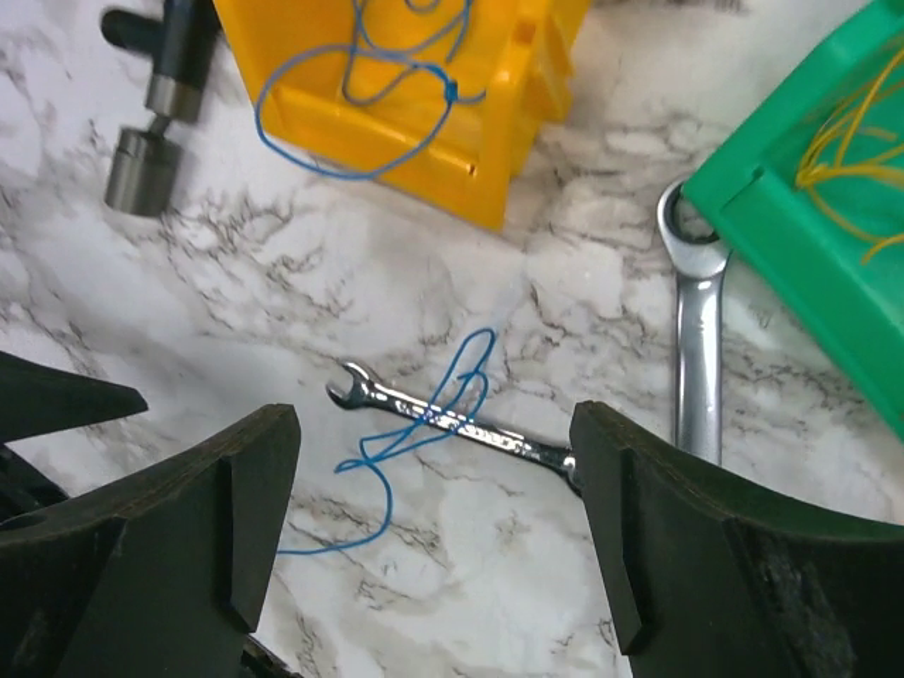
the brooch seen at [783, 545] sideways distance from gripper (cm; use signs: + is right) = no brooch in view
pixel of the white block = no white block visible
fingertips → the green bin (cm) = 12.3
